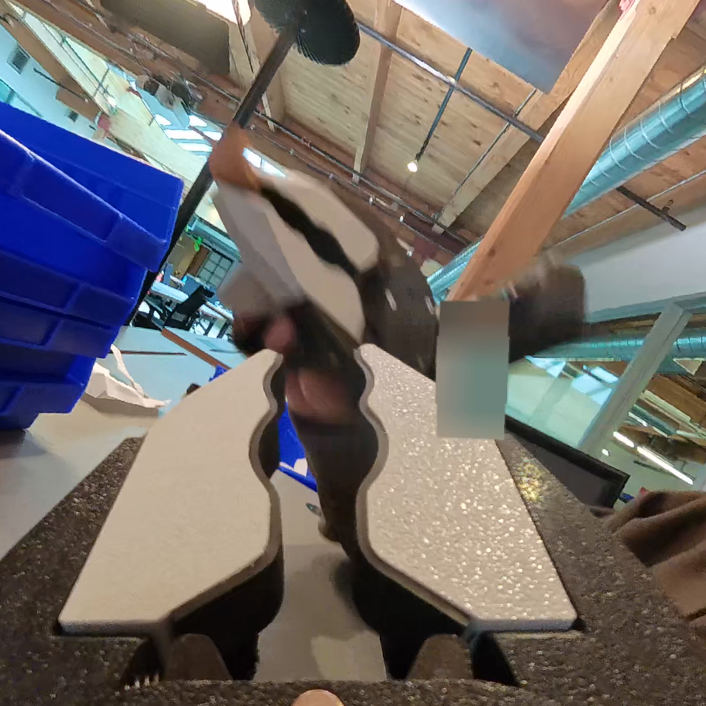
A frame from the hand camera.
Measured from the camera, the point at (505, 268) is one hundred eighty-five centimetres away.
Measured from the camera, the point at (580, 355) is four hundred ninety centimetres away.
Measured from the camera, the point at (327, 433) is twenty-seven centimetres away.
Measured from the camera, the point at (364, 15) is three hundred eighty-nine centimetres away.
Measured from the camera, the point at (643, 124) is two hundred thirty-nine centimetres away.
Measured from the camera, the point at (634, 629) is six centimetres away.
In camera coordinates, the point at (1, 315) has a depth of twenty-six centimetres.
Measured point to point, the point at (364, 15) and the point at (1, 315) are four hundred thirty-nine centimetres apart.
